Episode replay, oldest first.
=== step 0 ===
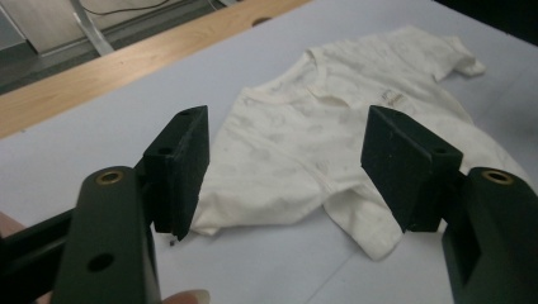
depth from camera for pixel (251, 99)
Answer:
0.314 metres
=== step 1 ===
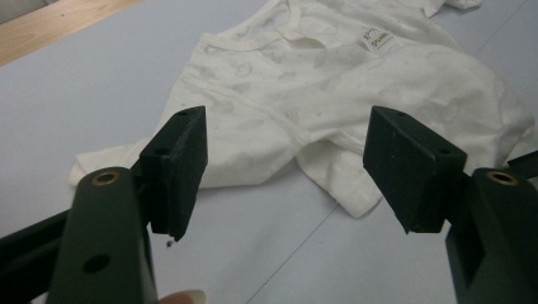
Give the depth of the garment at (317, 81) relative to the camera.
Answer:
0.250 metres
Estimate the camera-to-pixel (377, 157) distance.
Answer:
0.104 metres
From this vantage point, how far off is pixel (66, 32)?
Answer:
0.304 metres
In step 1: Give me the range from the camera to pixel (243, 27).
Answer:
0.285 metres
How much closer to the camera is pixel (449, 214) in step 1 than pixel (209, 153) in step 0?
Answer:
0.040 metres
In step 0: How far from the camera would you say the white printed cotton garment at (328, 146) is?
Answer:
0.282 metres
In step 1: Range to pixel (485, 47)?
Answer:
0.281 metres
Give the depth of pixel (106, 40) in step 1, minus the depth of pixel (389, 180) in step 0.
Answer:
0.175 metres
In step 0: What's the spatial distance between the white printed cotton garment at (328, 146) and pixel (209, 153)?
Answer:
0.186 metres
